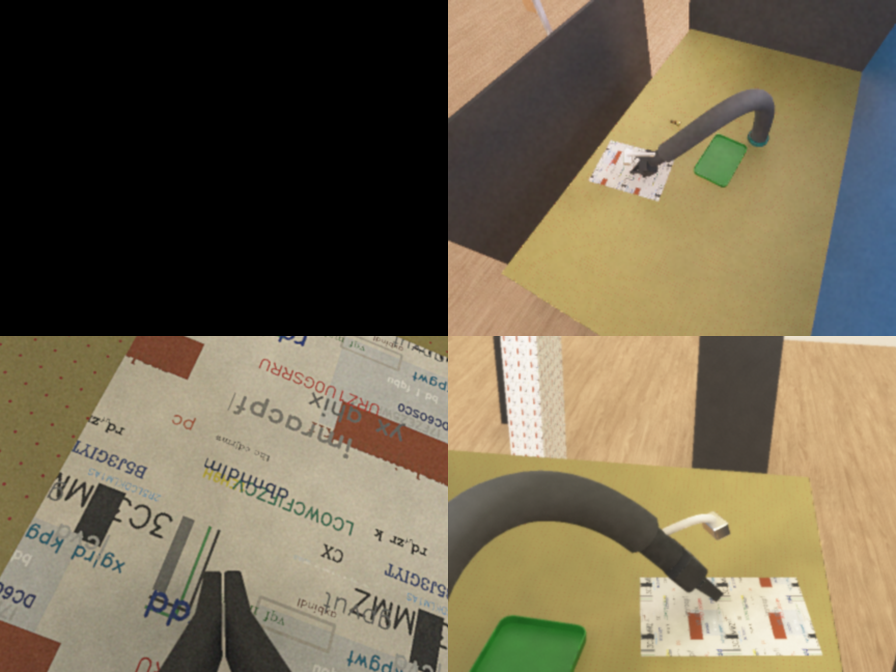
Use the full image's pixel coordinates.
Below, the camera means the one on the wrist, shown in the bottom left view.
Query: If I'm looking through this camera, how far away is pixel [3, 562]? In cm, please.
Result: 13.2 cm
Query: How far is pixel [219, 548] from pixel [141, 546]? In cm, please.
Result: 3.1 cm
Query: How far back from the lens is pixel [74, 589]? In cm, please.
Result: 13.3 cm
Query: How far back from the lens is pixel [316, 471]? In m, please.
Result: 0.160 m
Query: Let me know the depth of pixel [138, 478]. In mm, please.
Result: 148 mm
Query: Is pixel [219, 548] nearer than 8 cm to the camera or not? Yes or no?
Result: no
